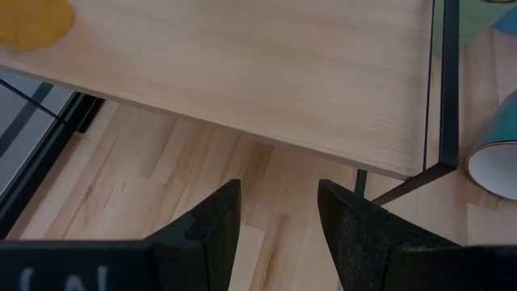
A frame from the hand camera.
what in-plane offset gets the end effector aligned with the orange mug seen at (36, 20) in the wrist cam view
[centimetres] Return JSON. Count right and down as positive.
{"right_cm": -20.0, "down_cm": -8.2}

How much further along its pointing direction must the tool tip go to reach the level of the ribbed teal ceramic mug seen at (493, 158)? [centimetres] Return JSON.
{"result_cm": 18.5}

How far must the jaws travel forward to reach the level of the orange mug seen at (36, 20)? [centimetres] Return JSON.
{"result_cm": 14.5}

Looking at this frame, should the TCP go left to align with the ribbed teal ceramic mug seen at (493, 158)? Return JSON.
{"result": false}

